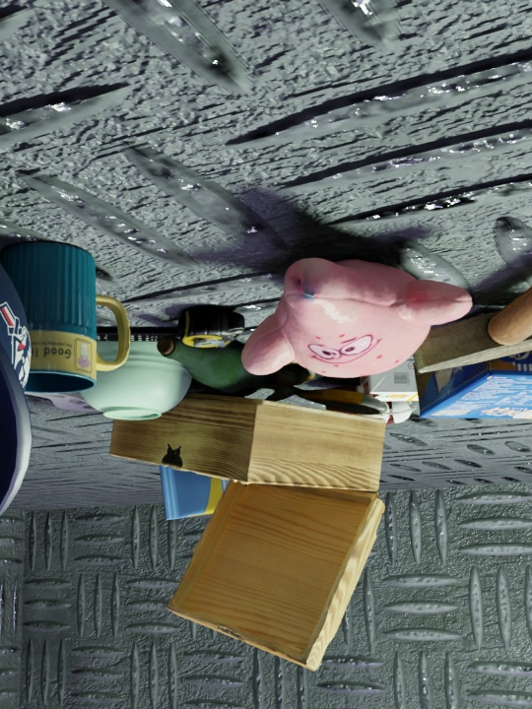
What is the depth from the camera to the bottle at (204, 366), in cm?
97.9
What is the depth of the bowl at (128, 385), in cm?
104.7
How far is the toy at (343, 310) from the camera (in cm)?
73.0
